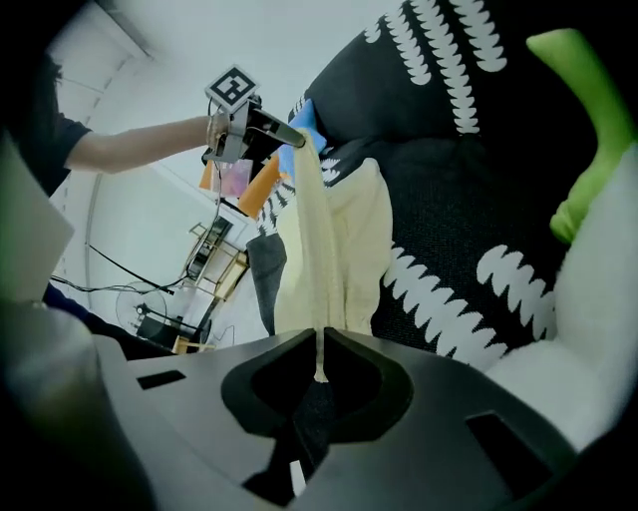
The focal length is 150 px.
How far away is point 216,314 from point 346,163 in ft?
7.417

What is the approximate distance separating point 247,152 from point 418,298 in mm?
342

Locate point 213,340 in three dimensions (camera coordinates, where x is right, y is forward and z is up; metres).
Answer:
(-1.283, 1.453, -1.036)

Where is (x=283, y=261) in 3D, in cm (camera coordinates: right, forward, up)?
(-8.9, 35.8, -1.7)

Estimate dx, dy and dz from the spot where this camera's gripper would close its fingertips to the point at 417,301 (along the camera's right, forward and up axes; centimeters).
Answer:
(9.9, 2.1, 0.8)

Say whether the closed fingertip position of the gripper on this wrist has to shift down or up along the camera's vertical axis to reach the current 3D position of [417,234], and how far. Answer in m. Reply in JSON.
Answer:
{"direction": "up", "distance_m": 0.078}

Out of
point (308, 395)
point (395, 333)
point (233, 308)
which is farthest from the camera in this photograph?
point (233, 308)

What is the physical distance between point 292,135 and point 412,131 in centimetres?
26.6

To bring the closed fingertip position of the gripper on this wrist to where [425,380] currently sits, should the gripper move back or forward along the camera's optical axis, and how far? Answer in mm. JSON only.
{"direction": "back", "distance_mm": 68}

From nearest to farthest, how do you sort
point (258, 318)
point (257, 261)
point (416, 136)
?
point (416, 136)
point (257, 261)
point (258, 318)

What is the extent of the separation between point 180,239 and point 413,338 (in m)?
2.356

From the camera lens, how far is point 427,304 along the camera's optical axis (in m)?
0.118

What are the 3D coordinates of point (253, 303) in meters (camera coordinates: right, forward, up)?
(-0.581, 1.220, -0.428)

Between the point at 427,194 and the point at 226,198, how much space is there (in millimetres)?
1449

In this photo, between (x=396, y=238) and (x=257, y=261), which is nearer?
(x=396, y=238)

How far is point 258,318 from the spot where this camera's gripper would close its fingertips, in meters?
1.154

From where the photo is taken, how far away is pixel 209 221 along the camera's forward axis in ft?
5.186

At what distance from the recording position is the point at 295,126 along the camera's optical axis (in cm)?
47.8

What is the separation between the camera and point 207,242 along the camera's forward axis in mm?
1633

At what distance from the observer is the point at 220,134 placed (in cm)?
18.1

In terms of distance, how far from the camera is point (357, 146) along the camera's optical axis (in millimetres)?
405

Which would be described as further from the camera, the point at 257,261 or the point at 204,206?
the point at 204,206

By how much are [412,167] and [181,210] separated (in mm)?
2182

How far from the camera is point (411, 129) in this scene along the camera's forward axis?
250 mm

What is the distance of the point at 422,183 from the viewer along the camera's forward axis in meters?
0.199

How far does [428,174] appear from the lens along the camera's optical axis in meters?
0.198

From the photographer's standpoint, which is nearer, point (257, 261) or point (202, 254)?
point (257, 261)
